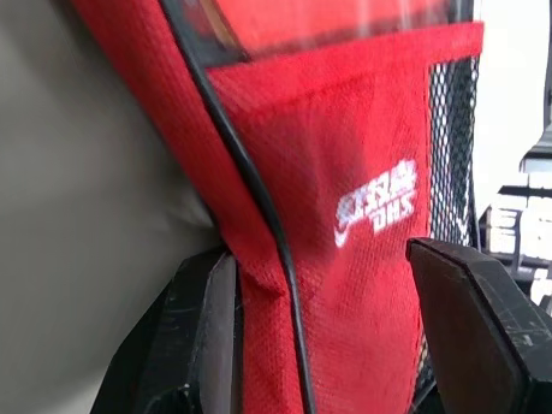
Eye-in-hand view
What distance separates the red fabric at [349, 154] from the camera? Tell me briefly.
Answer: It's about 114 mm away.
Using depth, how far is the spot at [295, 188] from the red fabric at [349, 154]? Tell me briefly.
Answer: I get 22 mm.
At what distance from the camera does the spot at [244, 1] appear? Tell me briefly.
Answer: About 90 mm from the camera.
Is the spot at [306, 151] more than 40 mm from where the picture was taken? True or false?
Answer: true
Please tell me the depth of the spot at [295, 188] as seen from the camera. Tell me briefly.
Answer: Depth: 99 mm.
